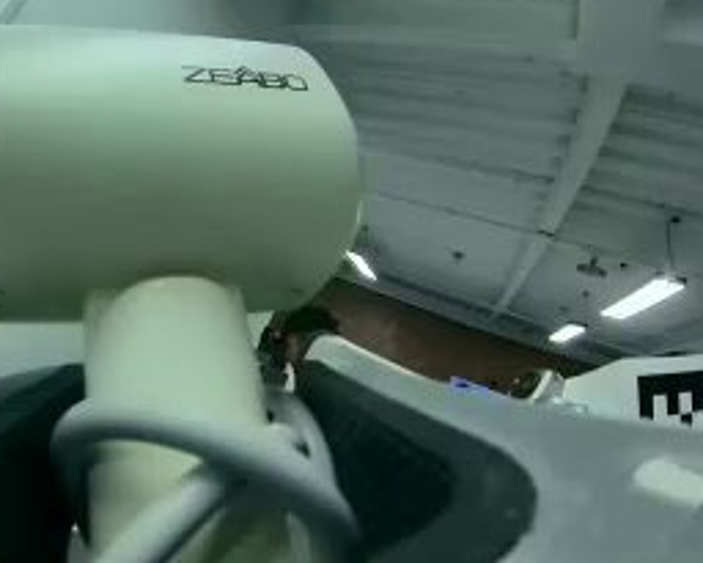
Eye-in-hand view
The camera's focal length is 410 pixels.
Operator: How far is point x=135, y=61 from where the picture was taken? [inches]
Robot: 3.1
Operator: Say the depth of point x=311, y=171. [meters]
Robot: 0.101
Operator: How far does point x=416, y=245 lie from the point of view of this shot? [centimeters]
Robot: 478.2
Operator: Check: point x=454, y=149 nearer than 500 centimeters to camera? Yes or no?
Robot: yes
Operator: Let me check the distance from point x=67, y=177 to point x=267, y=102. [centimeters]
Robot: 5.2
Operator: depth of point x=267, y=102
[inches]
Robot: 3.7
